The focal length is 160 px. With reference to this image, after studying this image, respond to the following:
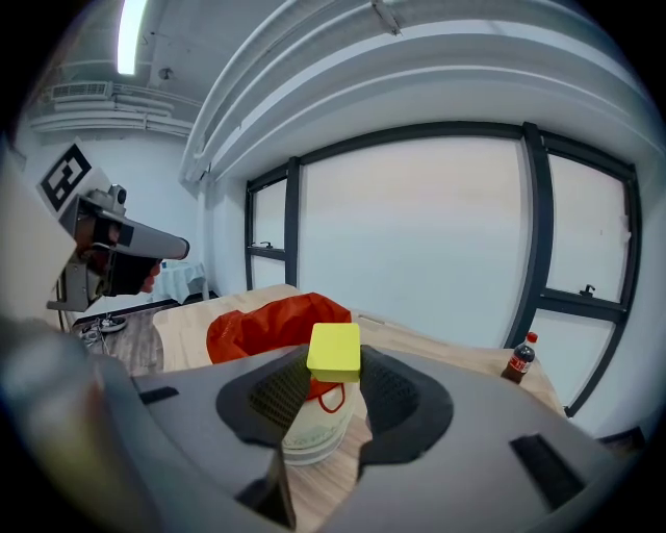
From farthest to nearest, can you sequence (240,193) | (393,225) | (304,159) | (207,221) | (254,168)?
(207,221) → (240,193) → (254,168) → (304,159) → (393,225)

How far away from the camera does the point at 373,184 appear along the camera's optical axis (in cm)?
93.2

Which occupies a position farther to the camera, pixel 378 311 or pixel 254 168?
pixel 254 168

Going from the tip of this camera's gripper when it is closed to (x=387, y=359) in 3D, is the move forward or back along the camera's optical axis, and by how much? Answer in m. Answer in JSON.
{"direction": "back", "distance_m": 0.027}

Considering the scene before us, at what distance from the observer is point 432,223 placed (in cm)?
76.5

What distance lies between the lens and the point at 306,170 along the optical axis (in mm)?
1244

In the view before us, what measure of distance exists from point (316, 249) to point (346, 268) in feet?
1.02

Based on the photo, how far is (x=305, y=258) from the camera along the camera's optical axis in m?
1.38

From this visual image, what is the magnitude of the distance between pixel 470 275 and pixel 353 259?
724 mm

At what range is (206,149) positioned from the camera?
3.596ft

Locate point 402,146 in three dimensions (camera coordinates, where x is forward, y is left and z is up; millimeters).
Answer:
(778, -414, 753)

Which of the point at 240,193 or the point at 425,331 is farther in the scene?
the point at 240,193

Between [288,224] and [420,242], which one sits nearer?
[420,242]

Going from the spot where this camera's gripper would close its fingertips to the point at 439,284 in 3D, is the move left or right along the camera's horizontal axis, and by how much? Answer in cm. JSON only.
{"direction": "right", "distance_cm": 59.1}

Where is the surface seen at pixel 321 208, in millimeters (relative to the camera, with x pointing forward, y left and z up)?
(1208, 109, 481)

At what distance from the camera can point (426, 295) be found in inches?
32.65

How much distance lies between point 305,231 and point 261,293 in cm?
67.9

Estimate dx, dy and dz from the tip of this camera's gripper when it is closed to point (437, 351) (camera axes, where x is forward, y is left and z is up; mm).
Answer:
(319, -343, -217)

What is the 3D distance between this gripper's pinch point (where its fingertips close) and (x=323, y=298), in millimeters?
132

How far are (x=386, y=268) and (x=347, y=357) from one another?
919mm

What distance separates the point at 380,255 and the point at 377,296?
0.27 m

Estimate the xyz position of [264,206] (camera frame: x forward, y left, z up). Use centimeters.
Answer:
(165.7, 80.4, 71.7)

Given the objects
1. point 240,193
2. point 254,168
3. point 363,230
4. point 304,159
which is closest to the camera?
point 363,230

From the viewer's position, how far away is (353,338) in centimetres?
10.2

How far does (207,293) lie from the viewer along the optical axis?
2106 millimetres

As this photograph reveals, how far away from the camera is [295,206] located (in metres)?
1.31

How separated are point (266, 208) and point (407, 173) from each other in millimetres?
1464
